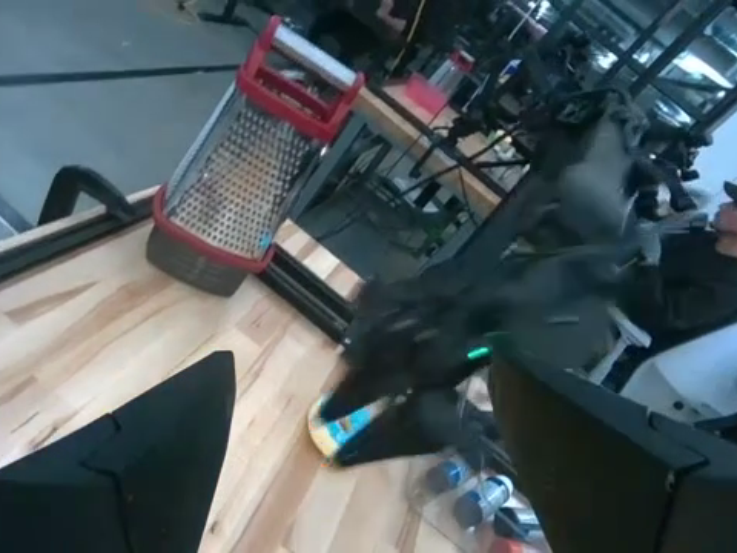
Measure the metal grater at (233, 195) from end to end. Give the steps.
Physical span ≈ 30.6 cm
Endpoints: (180, 279), (325, 52)
Span in pixels = sqrt((325 - 180)^2 + (279 - 52)^2) = 269 px
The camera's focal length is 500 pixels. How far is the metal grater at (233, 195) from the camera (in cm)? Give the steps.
Distance from the camera = focal length * physical span / span in pixels = 500 * 30.6 / 269 = 56.9 cm
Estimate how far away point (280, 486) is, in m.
0.489
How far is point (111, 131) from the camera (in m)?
2.347
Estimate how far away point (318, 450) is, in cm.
54.6
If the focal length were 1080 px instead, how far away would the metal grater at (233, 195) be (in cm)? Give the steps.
Distance from the camera = focal length * physical span / span in pixels = 1080 * 30.6 / 269 = 122.9 cm
